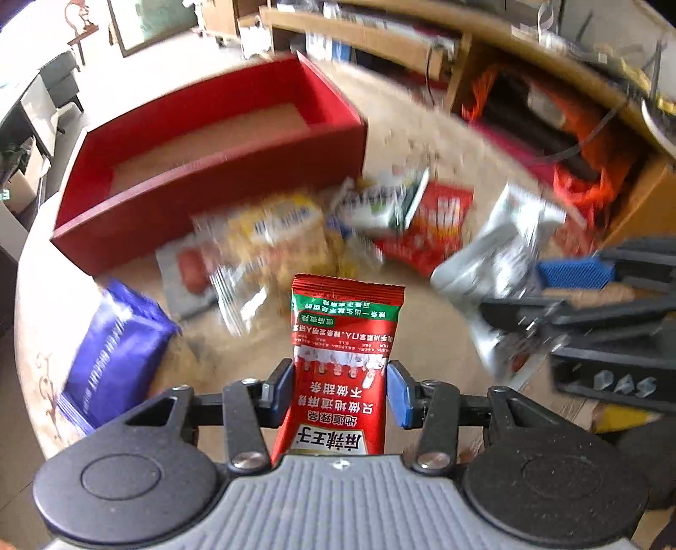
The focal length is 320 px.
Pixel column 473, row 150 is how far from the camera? 31.5 centimetres
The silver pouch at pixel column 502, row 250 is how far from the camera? 15.7 centimetres
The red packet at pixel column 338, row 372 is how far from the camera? 14.5 centimetres
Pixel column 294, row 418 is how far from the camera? 14.0 centimetres
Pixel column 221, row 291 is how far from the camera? 18.8 centimetres
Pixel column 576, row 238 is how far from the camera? 27.0 centimetres
